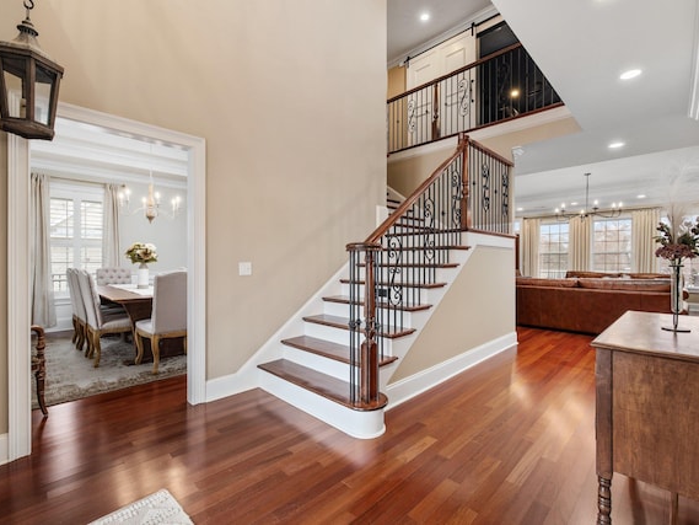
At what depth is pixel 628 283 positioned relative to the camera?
505cm

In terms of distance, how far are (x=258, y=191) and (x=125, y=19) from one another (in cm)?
152

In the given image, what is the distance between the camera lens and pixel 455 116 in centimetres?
618

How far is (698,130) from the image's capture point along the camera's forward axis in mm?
4262

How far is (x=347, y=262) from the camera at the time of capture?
415 centimetres

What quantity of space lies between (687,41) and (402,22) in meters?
5.03

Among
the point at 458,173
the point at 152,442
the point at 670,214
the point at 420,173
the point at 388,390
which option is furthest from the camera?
the point at 420,173

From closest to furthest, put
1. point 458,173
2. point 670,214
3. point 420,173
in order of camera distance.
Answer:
point 670,214 < point 458,173 < point 420,173

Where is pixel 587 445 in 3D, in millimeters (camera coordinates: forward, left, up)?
(2176, -1532, -1172)

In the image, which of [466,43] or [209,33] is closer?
[209,33]

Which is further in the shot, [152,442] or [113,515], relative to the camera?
[152,442]

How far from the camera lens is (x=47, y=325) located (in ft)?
19.7

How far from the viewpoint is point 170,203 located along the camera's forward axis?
7.45 metres

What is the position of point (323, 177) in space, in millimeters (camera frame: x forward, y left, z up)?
(3878, 274, 935)

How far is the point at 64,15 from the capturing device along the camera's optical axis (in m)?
2.41

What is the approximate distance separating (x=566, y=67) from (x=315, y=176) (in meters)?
2.60

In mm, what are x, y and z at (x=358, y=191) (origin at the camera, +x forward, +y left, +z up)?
(4269, -116, 870)

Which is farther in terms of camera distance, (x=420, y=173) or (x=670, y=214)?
(x=420, y=173)

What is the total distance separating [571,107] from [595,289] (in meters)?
2.90

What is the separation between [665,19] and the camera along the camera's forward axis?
2431 mm

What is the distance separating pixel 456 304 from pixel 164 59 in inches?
131

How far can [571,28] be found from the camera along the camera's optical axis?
8.66 feet

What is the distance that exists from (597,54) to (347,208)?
2.71m
